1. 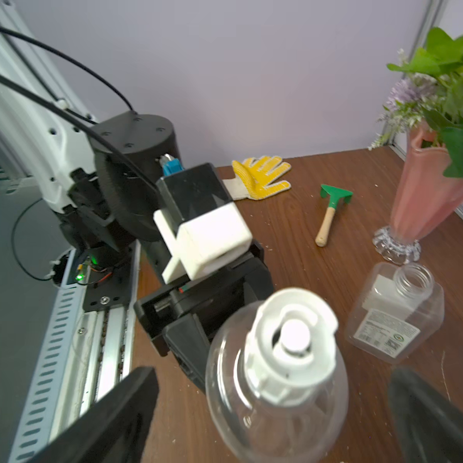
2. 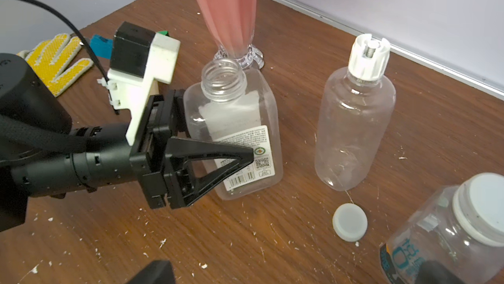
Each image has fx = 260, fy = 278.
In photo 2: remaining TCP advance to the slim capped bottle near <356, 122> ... 17 cm.
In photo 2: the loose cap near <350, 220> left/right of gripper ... Right.
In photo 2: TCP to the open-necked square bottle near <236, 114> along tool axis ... 17 cm.
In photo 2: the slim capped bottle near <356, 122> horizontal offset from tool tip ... Right by 7 cm.
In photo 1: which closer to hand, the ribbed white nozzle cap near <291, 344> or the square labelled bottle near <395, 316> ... The ribbed white nozzle cap.
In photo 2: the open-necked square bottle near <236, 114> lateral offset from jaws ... Left by 5 cm.
